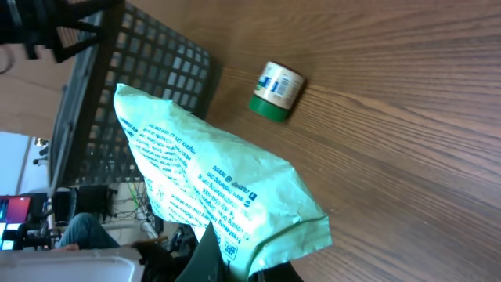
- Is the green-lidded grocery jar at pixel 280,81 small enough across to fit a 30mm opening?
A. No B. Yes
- A.
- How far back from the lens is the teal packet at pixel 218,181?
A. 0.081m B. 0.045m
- A.
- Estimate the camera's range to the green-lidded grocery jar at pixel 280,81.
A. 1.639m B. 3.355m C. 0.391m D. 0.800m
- C.
